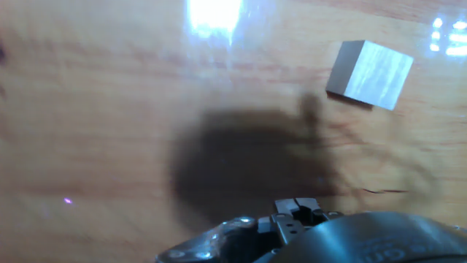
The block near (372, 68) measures 3.1 in across.
